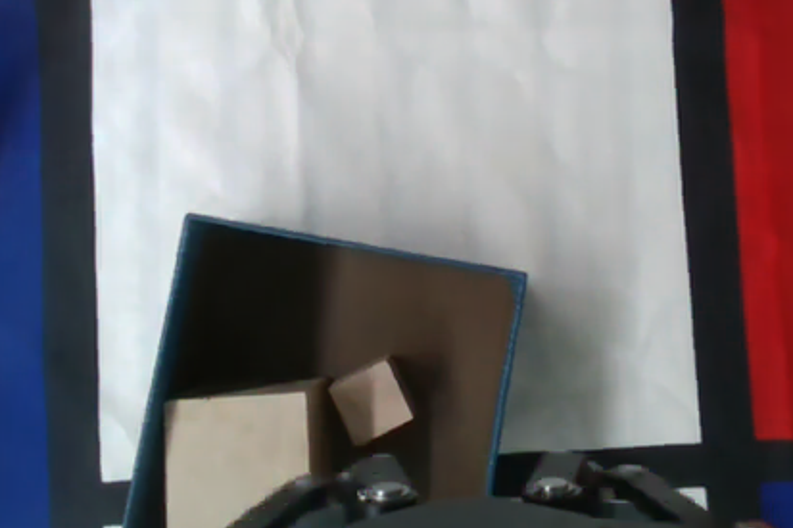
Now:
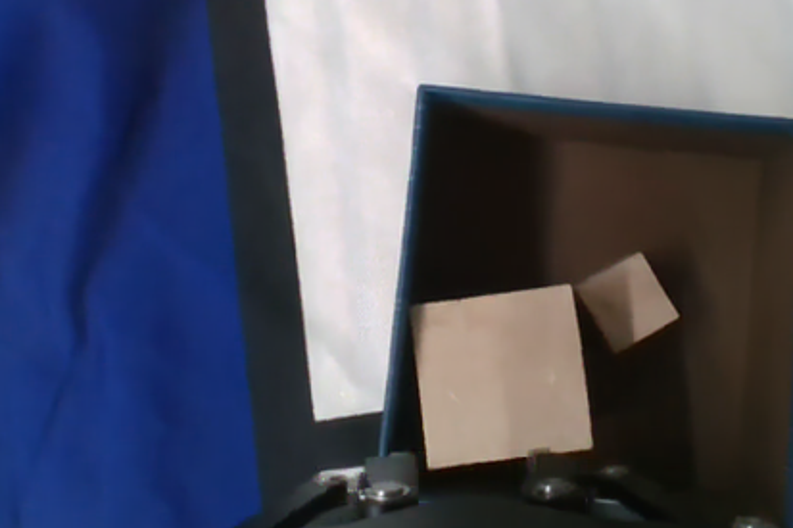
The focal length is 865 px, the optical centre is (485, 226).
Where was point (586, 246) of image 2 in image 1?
[355, 344]
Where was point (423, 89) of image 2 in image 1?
[190, 218]
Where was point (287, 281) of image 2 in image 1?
[88, 356]
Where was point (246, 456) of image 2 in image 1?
[38, 507]
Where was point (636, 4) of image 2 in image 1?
[419, 137]
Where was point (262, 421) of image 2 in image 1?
[54, 478]
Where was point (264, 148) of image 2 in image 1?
[78, 237]
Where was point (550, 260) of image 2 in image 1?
[322, 354]
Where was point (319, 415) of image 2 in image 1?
[106, 477]
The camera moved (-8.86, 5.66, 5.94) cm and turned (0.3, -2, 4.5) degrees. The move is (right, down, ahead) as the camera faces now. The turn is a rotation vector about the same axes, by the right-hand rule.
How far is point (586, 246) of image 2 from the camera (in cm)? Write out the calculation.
Same point in image 1: (355, 344)
Lens distortion: small
Corrected for the turn = (355, 344) rotated by (-0.3, 2, -4.5) degrees = (395, 357)
Shift in x = 395 − 586 = -191 px
Pixels from centre = 395 − 485 = -90 px
Depth = (focal length × move right − pixels from centre × move ahead) ÷ shift = (865 × (-8.86) − (-90) × 5.94) ÷ (-191) = (-7663.9 − (-534.6)) ÷ (-191) = -7129.3 ÷ (-191) = 37.3 cm
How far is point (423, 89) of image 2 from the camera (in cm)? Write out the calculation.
Same point in image 1: (190, 218)
Lens distortion: small
Corrected for the turn = (190, 218) rotated by (-0.3, 2, -4.5) degrees = (224, 244)
Shift in x = 224 − 423 = -199 px
Pixels from centre = 224 − 485 = -261 px
Depth = (focal length × move right − pixels from centre × move ahead) ÷ shift = (865 × (-8.86) − (-261) × 5.94) ÷ (-199) = (-7663.9 − (-1550.34)) ÷ (-199) = -6113.56 ÷ (-199) = 30.7 cm
